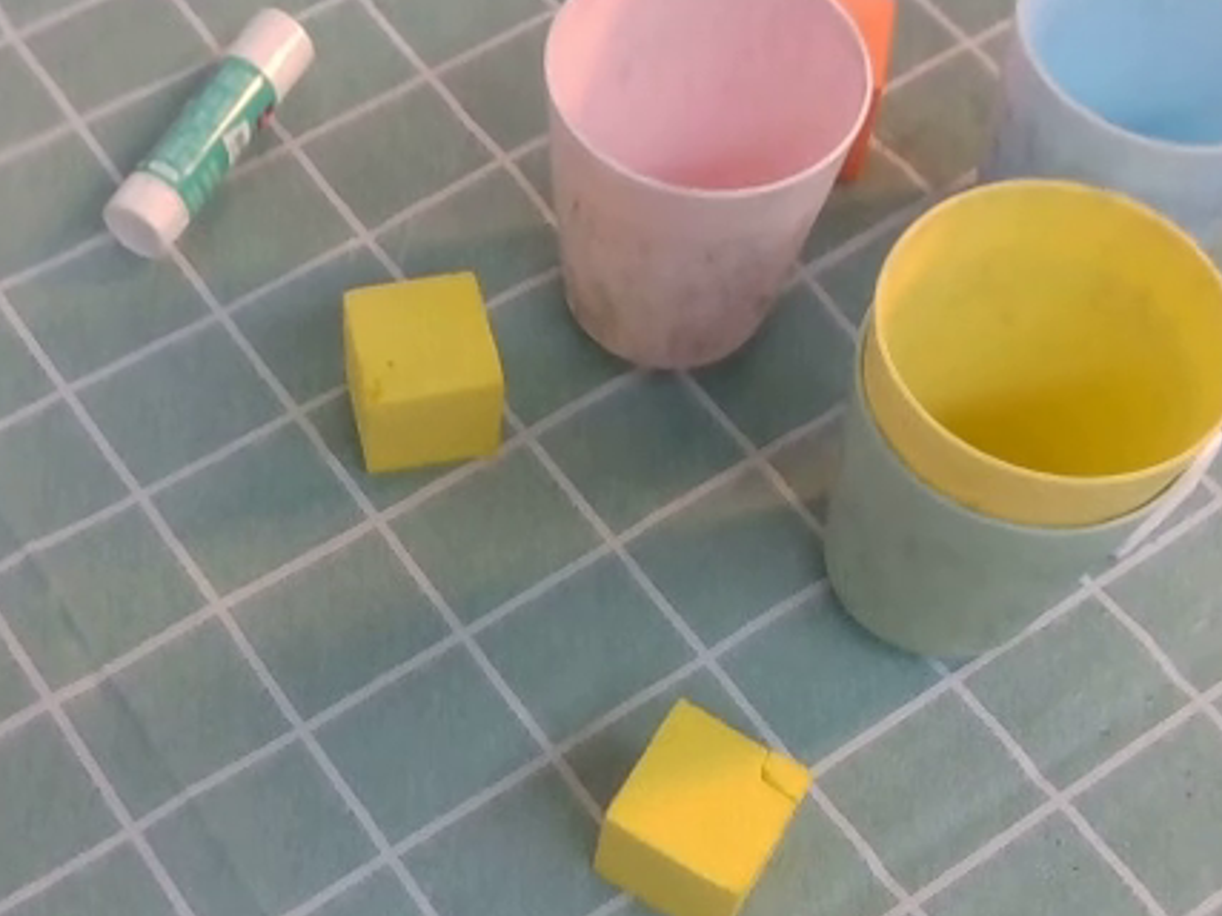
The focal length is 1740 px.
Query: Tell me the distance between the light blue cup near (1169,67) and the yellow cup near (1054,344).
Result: Approx. 10.3 cm.
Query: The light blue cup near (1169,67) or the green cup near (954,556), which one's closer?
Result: The green cup.
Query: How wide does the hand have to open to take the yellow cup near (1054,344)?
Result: Approx. 7.8 cm.
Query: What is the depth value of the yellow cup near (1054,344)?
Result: Approx. 41.6 cm.
